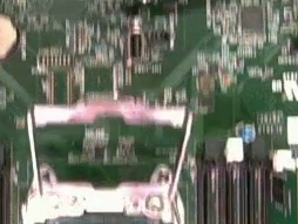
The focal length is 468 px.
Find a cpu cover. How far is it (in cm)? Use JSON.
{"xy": [108, 107], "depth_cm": 22.2}
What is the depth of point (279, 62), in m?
0.223
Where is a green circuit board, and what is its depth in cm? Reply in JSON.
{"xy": [260, 80], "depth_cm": 22.3}
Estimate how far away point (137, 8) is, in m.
0.225
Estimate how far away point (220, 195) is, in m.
0.216
